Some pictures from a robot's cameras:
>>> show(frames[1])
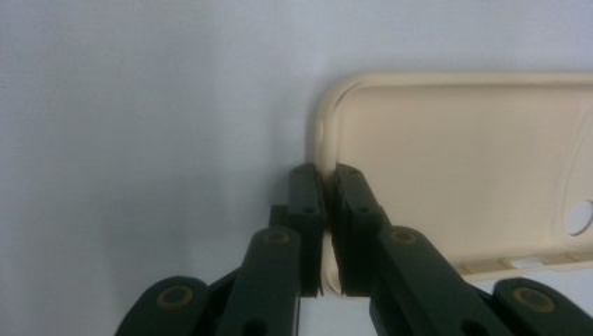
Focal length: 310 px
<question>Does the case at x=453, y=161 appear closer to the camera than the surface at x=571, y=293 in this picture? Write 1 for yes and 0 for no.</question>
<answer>1</answer>
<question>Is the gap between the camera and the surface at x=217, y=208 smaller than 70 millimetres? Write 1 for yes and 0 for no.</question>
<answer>0</answer>
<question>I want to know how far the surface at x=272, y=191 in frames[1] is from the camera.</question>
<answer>Approx. 107 millimetres</answer>
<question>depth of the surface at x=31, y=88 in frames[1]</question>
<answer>Approx. 84 millimetres</answer>
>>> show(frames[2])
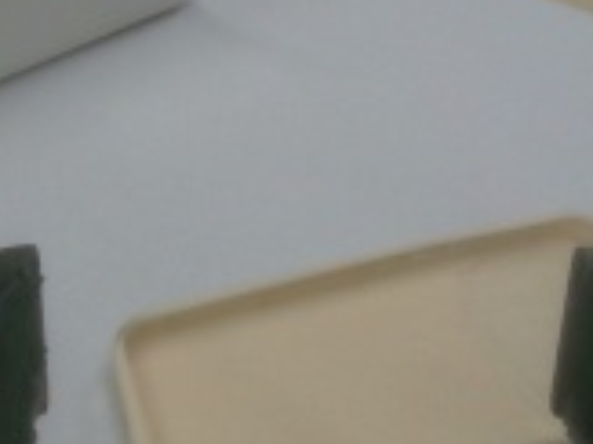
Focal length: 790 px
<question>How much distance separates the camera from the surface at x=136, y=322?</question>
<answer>Approx. 242 millimetres</answer>
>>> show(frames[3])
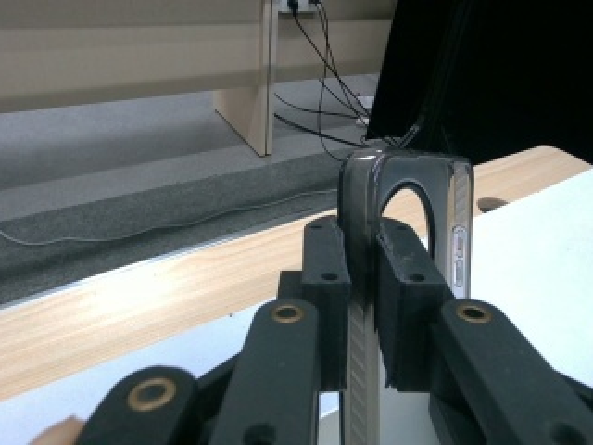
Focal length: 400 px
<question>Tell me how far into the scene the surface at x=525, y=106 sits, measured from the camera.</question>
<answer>Approx. 1160 millimetres</answer>
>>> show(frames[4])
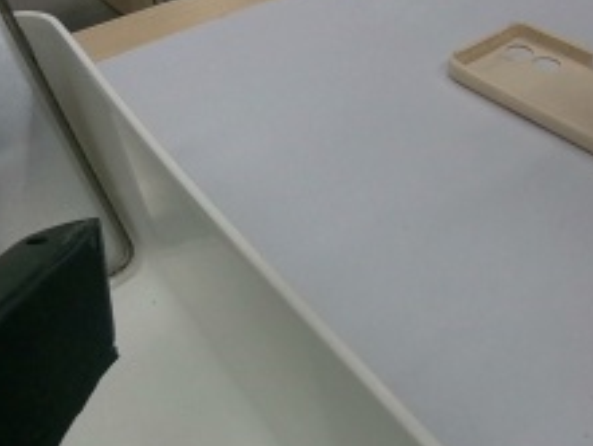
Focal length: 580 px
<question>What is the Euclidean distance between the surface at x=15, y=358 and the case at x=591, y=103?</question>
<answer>Approx. 353 millimetres</answer>
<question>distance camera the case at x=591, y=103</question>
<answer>Approx. 341 millimetres</answer>
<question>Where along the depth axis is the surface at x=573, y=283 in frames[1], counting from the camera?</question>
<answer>Approx. 145 millimetres</answer>
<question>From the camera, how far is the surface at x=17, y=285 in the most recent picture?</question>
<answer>Approx. 75 millimetres</answer>
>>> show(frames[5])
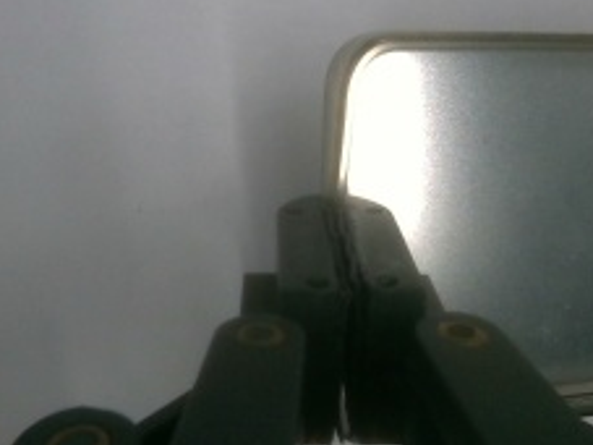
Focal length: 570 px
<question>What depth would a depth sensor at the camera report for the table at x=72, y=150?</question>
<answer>Approx. 125 millimetres</answer>
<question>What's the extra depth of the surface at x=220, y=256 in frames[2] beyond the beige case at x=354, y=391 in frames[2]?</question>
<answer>Approx. 44 millimetres</answer>
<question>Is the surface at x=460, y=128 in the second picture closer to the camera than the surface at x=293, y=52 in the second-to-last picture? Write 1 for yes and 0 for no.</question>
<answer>1</answer>
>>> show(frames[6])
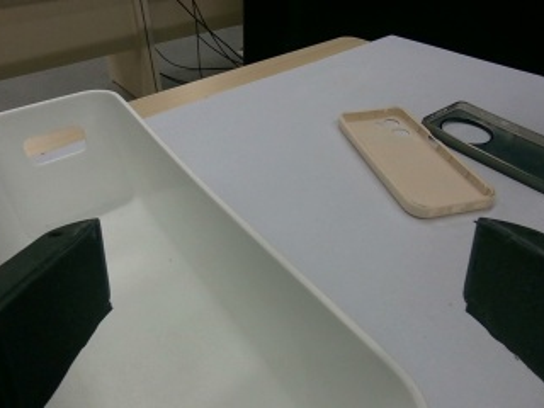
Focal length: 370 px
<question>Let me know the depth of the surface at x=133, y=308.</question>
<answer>Approx. 231 millimetres</answer>
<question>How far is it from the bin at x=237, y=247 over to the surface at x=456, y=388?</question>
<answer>Approx. 144 millimetres</answer>
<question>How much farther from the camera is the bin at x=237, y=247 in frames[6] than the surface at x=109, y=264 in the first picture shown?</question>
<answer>71 millimetres</answer>
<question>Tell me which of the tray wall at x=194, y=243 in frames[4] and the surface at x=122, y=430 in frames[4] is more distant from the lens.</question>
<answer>The surface at x=122, y=430 in frames[4]</answer>
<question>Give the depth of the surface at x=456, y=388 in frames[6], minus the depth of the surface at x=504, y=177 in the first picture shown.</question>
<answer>79 millimetres</answer>
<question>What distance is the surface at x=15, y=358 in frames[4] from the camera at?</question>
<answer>Approx. 73 millimetres</answer>
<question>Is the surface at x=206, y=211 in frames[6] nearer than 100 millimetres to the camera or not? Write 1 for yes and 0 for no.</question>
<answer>0</answer>
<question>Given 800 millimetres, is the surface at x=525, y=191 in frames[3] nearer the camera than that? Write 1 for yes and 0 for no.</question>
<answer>1</answer>
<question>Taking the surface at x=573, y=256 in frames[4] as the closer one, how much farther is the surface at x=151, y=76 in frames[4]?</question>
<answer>Approx. 121 millimetres</answer>
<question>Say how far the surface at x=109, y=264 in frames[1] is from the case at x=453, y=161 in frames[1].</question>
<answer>Approx. 120 millimetres</answer>
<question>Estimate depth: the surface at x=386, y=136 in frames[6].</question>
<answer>Approx. 401 millimetres</answer>
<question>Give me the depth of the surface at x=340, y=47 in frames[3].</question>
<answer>Approx. 1616 millimetres</answer>
